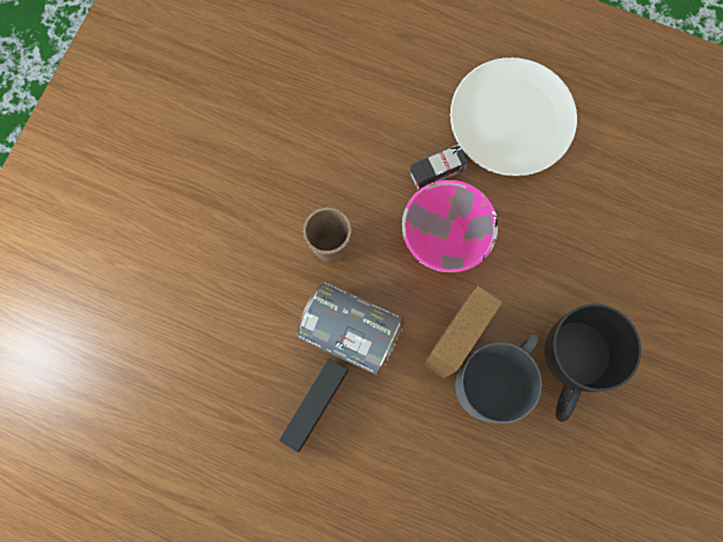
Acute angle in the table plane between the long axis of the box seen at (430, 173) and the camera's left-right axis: 24 degrees
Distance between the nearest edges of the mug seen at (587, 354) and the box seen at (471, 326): 2.9 inches
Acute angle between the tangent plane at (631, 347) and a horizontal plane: 88 degrees
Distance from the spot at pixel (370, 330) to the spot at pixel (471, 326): 4.9 inches
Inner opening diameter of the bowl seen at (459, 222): 4.2 inches
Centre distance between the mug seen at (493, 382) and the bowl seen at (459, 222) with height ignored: 7.6 inches
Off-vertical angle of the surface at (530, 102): 90 degrees
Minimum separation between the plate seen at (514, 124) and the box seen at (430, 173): 0.2 inches
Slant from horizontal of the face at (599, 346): 1 degree
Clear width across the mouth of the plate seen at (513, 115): 6.3 inches
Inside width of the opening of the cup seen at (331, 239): 1.9 inches
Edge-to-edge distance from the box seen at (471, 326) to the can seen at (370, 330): 1.6 inches
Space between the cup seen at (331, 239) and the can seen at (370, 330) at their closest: 1.1 inches
